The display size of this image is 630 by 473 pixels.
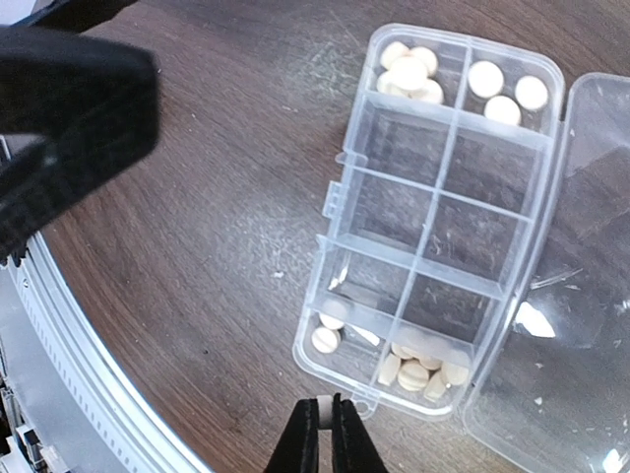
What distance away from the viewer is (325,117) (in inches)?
4.93

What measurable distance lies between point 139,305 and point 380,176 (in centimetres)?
16.2

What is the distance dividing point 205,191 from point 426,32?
118 mm

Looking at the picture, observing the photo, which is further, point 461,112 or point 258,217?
point 258,217

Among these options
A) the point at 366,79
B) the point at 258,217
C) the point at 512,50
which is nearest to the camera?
the point at 512,50

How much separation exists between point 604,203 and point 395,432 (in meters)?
0.125

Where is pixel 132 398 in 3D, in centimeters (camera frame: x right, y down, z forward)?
(-14.1, 12.4, 20.4)

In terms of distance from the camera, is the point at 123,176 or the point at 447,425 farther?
the point at 123,176

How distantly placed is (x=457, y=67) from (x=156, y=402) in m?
0.254

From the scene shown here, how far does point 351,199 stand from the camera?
0.119 metres

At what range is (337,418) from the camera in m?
0.080

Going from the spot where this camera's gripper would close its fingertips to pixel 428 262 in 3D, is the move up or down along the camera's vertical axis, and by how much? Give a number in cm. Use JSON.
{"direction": "up", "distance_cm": 4.4}

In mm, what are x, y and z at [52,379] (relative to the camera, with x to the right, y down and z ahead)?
(-312, 171, 277)

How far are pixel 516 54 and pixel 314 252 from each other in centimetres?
10.5

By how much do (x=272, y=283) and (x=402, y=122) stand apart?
84 millimetres

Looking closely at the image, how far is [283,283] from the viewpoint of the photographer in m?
0.140

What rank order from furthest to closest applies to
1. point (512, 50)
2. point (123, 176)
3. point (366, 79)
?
point (123, 176)
point (366, 79)
point (512, 50)

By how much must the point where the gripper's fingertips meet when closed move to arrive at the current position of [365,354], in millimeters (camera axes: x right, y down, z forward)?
(17, -7, 34)

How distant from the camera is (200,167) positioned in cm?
15.2

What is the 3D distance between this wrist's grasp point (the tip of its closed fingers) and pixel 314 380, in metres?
0.048

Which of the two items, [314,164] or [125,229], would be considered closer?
[314,164]

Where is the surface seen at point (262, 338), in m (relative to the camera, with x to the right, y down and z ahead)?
(-0.026, 0.048, 0.148)

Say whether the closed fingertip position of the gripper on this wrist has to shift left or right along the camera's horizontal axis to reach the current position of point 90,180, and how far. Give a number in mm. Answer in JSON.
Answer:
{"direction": "left", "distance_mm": 32}

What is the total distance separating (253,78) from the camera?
0.136 m

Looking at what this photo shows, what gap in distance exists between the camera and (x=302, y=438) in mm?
70

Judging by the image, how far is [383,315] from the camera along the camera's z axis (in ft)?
0.398

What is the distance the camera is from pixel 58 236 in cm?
22.5
